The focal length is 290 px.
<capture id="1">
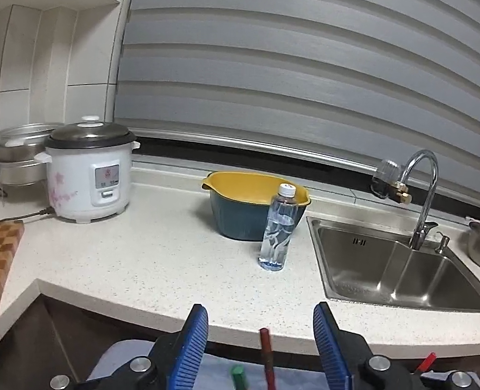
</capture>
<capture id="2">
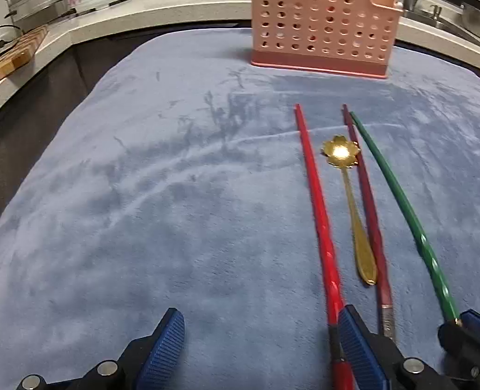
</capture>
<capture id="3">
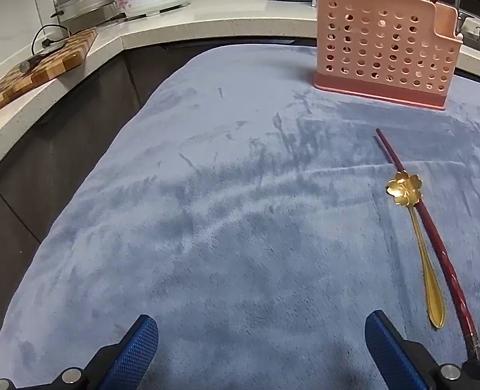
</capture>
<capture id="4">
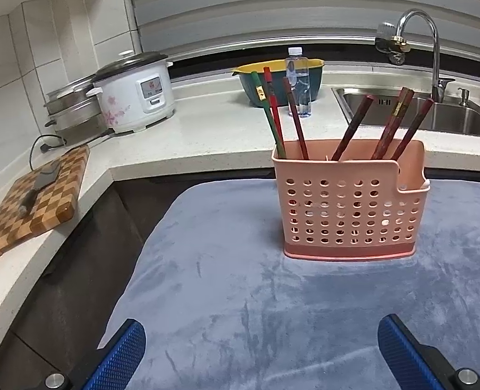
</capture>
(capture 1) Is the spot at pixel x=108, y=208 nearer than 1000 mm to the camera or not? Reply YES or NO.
YES

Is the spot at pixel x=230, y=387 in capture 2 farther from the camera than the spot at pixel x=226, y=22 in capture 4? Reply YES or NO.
NO

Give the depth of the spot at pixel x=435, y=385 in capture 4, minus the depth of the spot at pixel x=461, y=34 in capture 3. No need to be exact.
-174 mm

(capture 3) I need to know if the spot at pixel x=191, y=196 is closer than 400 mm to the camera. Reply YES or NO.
YES

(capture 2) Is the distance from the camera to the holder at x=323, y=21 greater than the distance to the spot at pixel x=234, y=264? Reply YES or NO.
YES

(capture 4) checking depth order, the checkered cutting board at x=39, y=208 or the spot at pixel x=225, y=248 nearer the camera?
the spot at pixel x=225, y=248

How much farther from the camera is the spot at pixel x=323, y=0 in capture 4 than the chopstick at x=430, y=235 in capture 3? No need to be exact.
672 mm

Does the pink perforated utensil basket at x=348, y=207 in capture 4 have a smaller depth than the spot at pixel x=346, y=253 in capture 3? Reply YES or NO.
NO

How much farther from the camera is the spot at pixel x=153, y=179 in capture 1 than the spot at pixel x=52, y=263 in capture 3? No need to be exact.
779 mm

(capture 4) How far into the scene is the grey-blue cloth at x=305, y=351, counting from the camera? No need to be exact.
250 mm

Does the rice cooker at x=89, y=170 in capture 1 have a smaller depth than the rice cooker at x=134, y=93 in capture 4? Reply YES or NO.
YES

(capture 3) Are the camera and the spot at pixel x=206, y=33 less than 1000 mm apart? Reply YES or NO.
YES

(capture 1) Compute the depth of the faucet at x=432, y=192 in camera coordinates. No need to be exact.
744 mm

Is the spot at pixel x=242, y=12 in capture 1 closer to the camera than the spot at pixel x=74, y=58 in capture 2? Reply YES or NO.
NO

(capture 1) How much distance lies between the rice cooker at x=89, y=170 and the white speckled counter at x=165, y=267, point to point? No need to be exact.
294 mm

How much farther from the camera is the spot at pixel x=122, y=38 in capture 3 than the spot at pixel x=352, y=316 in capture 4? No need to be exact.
277 mm

